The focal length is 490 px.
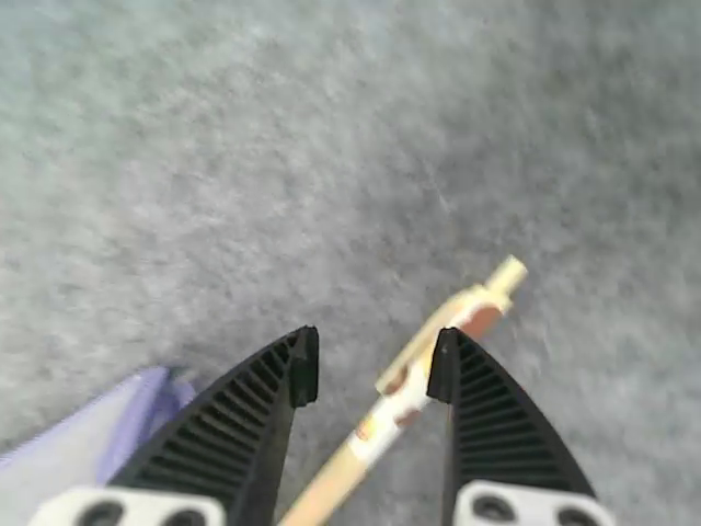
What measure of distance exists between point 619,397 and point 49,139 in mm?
216

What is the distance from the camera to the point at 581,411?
14.4 cm

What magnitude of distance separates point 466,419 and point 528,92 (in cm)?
9.6

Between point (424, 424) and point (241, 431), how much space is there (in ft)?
0.263

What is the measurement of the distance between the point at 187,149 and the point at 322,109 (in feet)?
0.168

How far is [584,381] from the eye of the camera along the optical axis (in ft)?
0.469

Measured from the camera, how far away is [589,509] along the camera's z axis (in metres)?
0.075

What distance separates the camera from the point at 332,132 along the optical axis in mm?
159

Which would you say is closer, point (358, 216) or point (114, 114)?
point (358, 216)

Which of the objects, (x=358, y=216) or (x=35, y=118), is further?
(x=35, y=118)

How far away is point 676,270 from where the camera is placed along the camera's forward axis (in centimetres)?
13.5

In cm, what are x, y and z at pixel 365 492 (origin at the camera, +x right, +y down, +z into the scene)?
(0.1, 7.5, 16.2)

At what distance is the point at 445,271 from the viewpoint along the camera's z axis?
0.498 ft

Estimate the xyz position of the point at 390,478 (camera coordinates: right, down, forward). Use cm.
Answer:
(0.9, 6.9, 16.0)

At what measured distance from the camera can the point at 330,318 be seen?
0.533 feet

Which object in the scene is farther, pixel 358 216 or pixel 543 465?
pixel 358 216

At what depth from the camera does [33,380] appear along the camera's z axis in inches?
7.75

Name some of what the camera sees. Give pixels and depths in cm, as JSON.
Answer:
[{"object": "beige pen", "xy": [447, 315], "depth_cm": 14.7}]
